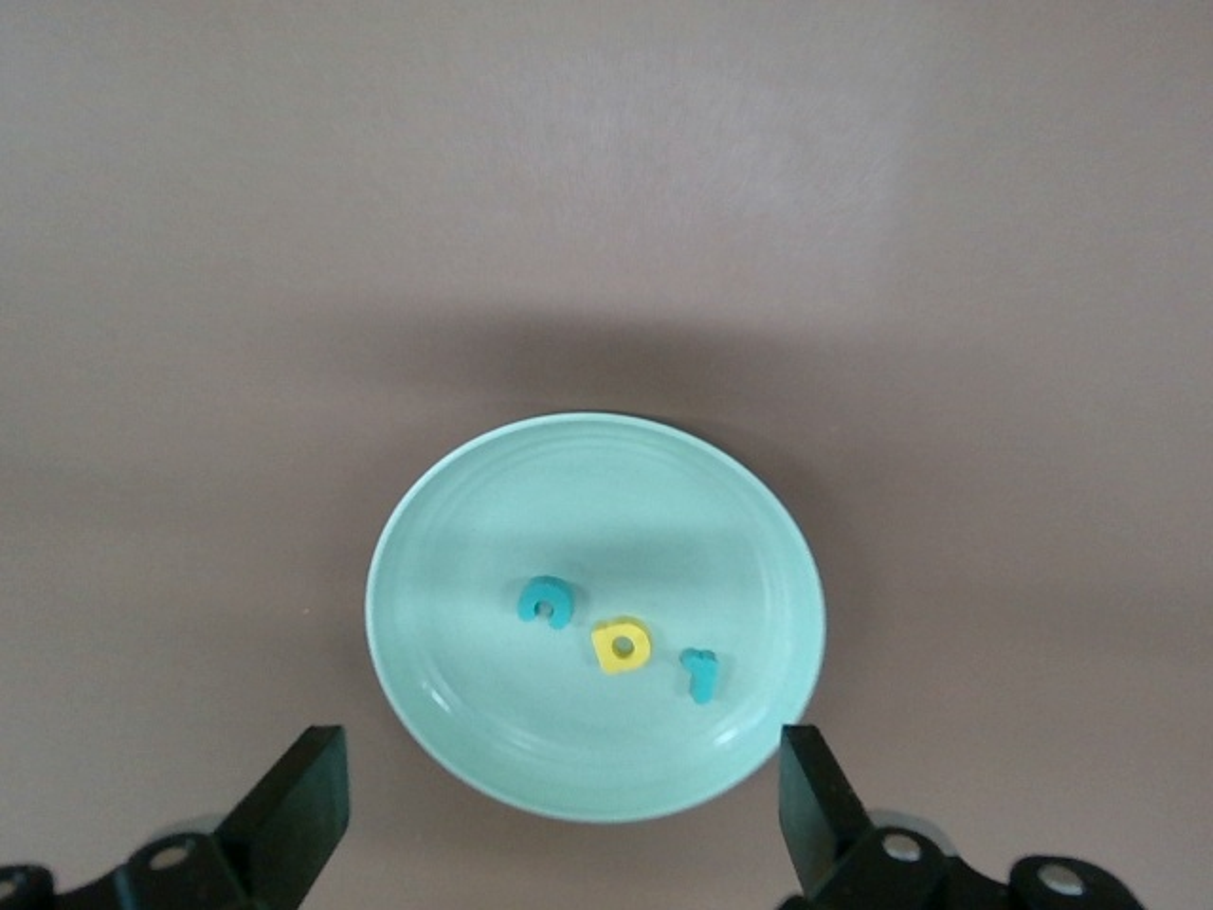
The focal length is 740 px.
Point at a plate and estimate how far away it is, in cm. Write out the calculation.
Location: (664, 535)
Endpoints: (366, 618), (823, 618)
Apparent size = 823 - 366 = 457 px
Physical size ≈ 19.7 cm
Distance = focal length * physical size / apparent size = 740 * 19.7 / 457 = 31.9 cm
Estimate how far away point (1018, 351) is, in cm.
30.0
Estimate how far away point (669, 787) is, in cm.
34.5
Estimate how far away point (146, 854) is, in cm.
10.3
